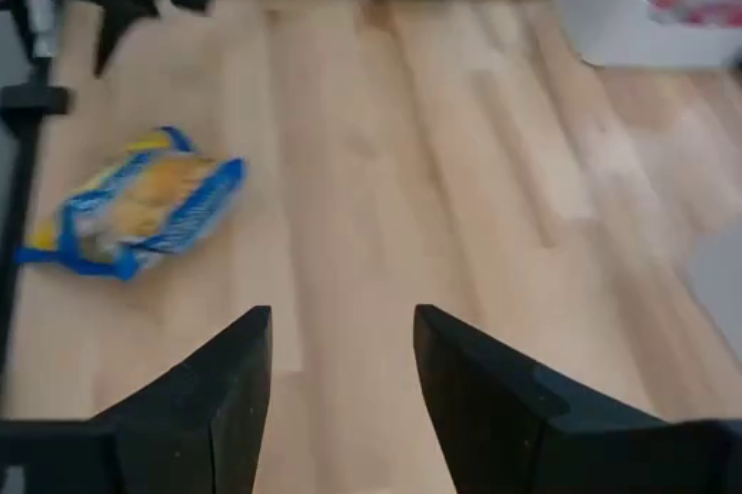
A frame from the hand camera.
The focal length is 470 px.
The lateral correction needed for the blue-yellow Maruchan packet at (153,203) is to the left.
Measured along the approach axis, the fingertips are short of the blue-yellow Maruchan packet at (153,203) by 22.5 cm.
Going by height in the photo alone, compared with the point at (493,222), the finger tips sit lower.
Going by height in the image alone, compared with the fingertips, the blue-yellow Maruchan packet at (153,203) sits higher.
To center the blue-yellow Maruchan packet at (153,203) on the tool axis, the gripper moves 12.0 cm to the left and 3.5 cm down.
